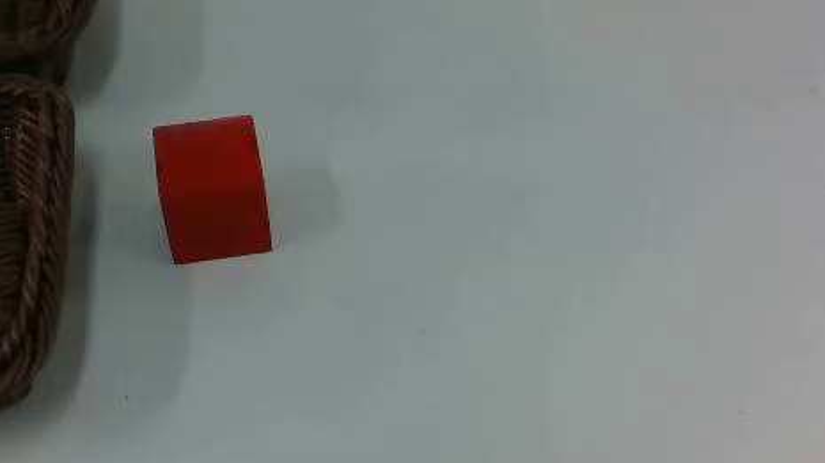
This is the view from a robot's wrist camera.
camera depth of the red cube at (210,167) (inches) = 19.6
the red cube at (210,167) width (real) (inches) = 1.9
